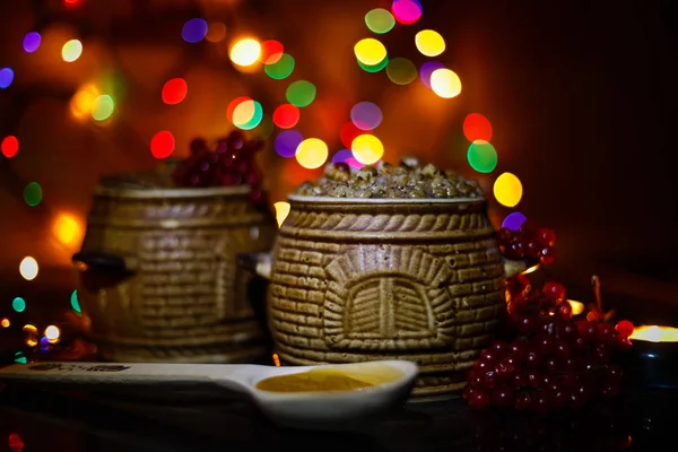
When the honey in spoon and the pot handle at [104, 262] are compared by distance to the camera, the closer is the honey in spoon.
In this image, the depth of the ceramic pot at [388, 286] is roughly 55 cm.
In camera coordinates, the sweet grain dessert at [391, 182] has a depth of 56 cm.
The berry cluster at [547, 355] has a depth from the camera of 56 cm.
